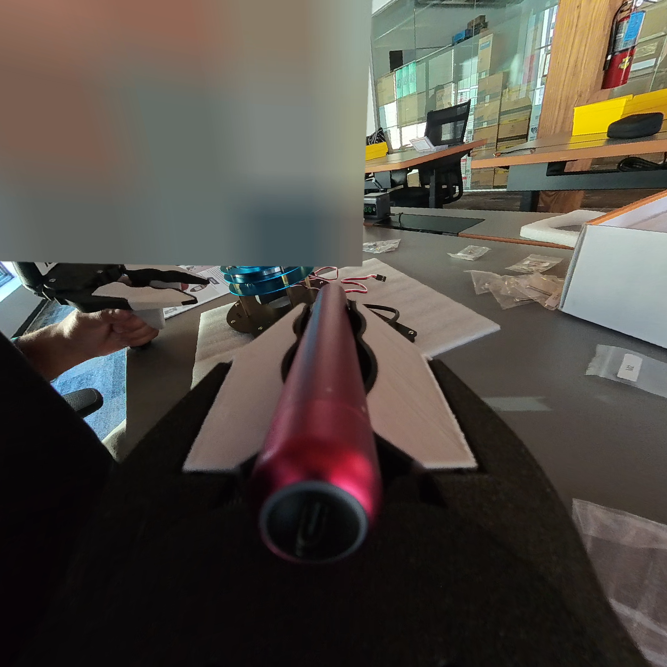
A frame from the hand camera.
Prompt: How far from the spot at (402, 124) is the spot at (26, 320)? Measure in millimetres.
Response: Approximately 5679 millimetres.

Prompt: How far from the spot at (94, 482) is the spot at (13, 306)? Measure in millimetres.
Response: Approximately 3917 millimetres.

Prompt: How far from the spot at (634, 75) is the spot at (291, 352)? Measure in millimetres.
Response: Approximately 4417 millimetres.

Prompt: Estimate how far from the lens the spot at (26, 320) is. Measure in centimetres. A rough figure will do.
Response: The depth is 285 centimetres.

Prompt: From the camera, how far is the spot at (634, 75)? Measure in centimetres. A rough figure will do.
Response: Roughly 257 centimetres.

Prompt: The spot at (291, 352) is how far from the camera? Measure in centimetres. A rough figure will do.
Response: I'd estimate 10 centimetres.

